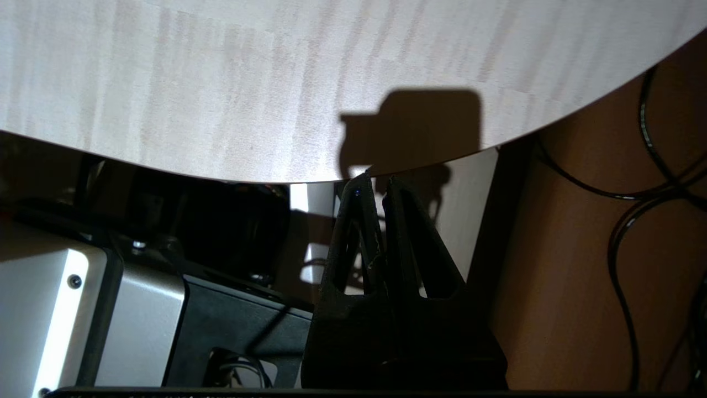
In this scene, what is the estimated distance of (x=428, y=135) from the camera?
0.18m

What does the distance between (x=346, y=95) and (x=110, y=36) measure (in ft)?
0.42

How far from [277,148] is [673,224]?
0.55 m

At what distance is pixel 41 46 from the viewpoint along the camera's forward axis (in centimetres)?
18.8

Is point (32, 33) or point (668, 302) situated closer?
point (32, 33)

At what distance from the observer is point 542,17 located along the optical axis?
17.0cm

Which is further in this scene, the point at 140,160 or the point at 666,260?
the point at 666,260

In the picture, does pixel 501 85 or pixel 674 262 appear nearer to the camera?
pixel 501 85

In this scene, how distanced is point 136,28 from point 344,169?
132 mm

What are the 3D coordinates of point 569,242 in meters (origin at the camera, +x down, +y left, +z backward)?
(0.062, -0.299, -0.486)

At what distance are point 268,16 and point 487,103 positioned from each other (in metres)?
0.12

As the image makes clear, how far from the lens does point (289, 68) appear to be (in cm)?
18.3

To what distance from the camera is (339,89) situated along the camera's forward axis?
0.18 metres

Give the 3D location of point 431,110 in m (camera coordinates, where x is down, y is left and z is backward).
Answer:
(-0.044, -0.039, -0.179)

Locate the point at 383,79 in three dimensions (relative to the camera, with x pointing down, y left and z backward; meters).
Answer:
(-0.060, -0.015, -0.179)

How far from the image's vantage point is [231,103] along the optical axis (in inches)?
7.32

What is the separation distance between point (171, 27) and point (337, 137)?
105mm

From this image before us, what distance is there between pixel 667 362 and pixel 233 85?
652mm

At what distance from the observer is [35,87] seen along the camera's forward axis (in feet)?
0.62

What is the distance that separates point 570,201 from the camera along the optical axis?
0.48m

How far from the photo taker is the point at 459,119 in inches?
7.00
